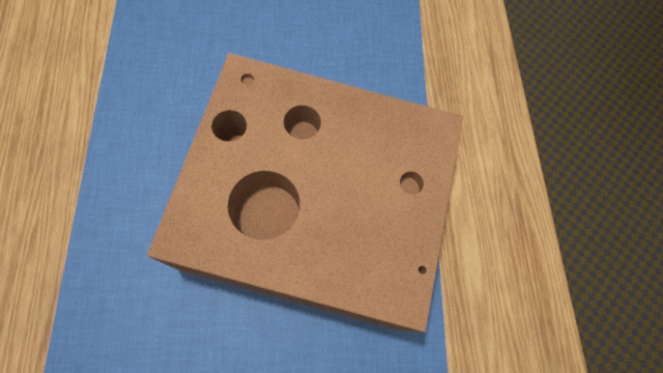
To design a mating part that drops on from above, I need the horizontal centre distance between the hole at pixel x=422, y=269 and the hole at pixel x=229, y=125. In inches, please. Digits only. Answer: 6.1
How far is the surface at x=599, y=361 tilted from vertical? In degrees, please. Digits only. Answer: 90
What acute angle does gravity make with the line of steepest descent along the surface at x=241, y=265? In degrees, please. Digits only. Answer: 90
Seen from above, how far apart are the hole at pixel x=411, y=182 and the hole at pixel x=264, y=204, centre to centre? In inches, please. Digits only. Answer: 3.8
